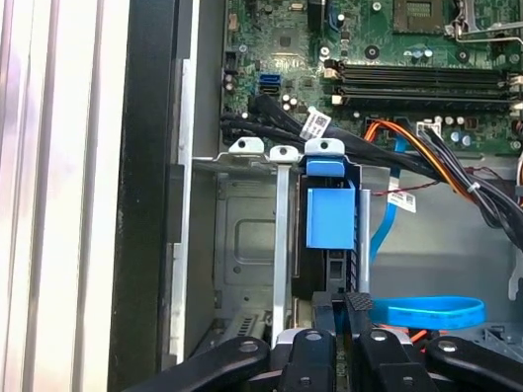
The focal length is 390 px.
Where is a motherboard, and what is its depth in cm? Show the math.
Pixel: (343, 9)
Opposite edges: (226, 37), (503, 37)
Apparent size = 503 − 226 = 277 px
Actual size ≈ 22.3 cm
Distance = focal length × actual size / apparent size = 390 × 22.3 / 277 = 31.4 cm
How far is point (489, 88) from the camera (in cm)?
31.1
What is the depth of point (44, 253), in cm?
32.0
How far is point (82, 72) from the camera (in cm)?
33.3
